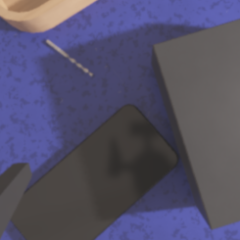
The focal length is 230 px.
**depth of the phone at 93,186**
about 8.2 inches

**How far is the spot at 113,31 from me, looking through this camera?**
about 8.7 inches

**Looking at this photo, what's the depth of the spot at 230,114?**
about 6.2 inches

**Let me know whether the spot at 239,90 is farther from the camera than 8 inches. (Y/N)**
N

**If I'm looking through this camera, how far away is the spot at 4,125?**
about 9.0 inches

